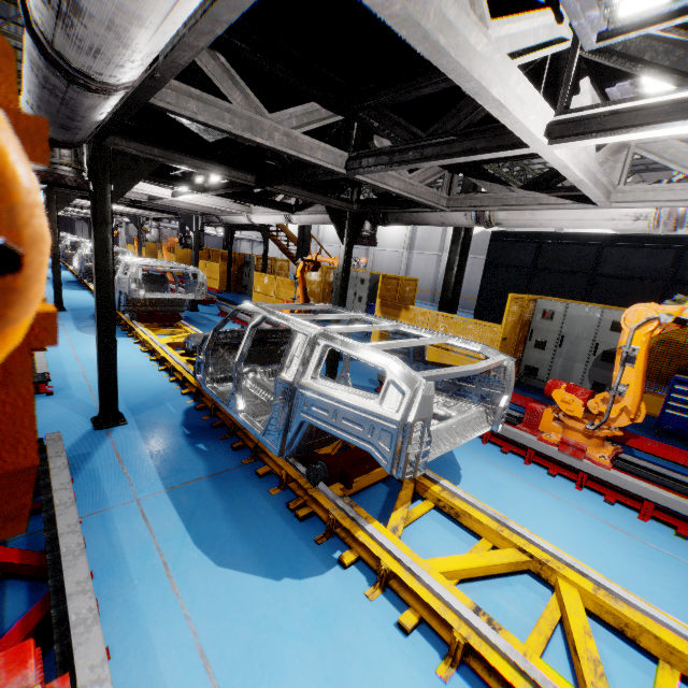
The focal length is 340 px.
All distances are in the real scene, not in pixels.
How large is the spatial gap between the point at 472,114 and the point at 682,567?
466 cm

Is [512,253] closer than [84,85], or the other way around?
[84,85]

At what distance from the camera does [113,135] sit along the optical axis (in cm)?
391

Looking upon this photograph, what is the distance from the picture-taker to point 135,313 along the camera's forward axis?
30.2 ft

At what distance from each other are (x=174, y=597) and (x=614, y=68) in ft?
15.3

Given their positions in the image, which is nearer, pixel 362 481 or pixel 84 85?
pixel 84 85

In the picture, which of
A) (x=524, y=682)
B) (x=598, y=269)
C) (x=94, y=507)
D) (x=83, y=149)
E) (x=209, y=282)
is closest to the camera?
(x=524, y=682)

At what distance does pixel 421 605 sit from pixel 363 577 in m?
0.49

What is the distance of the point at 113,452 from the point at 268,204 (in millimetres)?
5583

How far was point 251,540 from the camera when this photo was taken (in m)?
3.04

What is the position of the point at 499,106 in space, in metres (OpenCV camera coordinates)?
(0.84, -1.29, 1.87)

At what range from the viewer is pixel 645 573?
10.6 ft

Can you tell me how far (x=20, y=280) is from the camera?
0.20 m

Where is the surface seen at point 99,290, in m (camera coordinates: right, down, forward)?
(-2.93, -0.64, 4.12)

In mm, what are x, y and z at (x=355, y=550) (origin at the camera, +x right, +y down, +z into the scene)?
(98, 1788, 2973)

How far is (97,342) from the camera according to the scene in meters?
4.29

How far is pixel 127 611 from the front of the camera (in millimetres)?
2340

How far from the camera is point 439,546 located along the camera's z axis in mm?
3240

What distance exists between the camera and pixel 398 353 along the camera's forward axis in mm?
4426

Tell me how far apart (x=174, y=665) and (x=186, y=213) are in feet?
41.0

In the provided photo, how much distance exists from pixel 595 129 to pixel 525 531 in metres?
3.26

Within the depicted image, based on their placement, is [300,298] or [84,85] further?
[300,298]

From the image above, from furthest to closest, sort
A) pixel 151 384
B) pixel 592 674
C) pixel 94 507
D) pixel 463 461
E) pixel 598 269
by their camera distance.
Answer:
pixel 598 269
pixel 151 384
pixel 463 461
pixel 94 507
pixel 592 674
